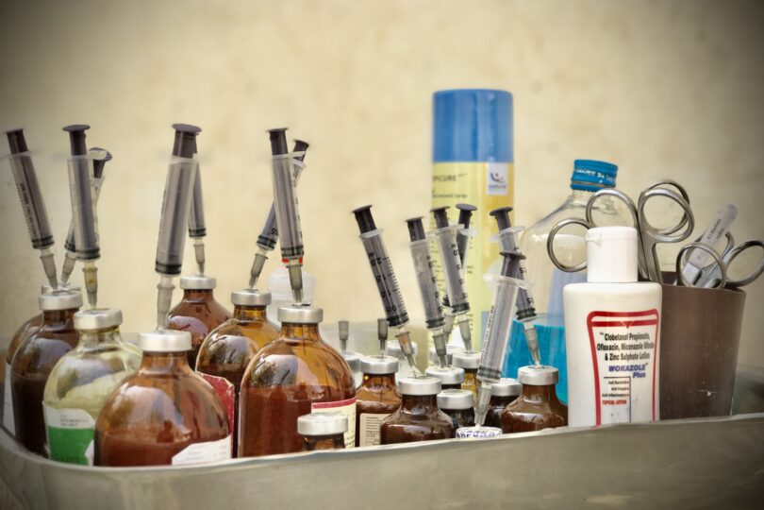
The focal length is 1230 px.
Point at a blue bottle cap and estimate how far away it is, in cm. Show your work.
Position in the image: (473, 126)
Edges: (433, 125), (511, 127)
Size in the image = sqrt((511 - 433)^2 + (127 - 125)^2) = 78 px
True size: about 5.0 cm
Distance = focal length * true size / size in the image = 1230 * 5.0 / 78 = 78.8 cm
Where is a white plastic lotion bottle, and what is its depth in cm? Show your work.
Position in the image: (612, 334)
Edges: (612, 227), (612, 421)
Size in the image = 421 - 227 = 194 px
True size: about 9.3 cm
Distance = focal length * true size / size in the image = 1230 * 9.3 / 194 = 59.0 cm
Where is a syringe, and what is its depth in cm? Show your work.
Position in the image: (174, 216)
Edges: (159, 328), (186, 124)
Size in the image = sqrt((186 - 159)^2 + (328 - 124)^2) = 206 px
True size: about 9.1 cm
Distance = focal length * true size / size in the image = 1230 * 9.1 / 206 = 54.3 cm
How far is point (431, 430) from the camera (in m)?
0.572
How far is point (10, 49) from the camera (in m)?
0.919
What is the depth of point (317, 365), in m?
0.567
